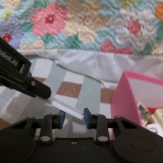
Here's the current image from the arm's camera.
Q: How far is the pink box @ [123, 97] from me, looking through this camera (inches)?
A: About 6.9 inches
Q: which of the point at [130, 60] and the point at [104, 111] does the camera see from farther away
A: The point at [130, 60]
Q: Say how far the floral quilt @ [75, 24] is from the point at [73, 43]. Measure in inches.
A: About 2.9 inches
